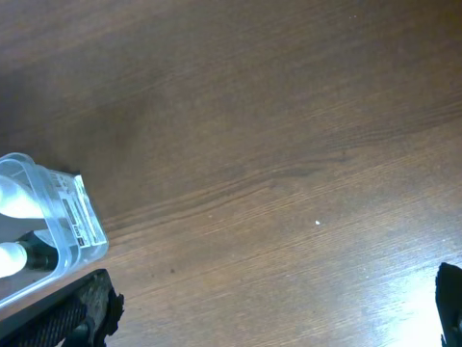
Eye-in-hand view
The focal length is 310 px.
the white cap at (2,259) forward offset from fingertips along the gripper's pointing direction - 149 millimeters
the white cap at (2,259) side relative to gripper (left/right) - left
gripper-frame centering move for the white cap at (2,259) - 237 millimeters to the left, 118 millimeters down
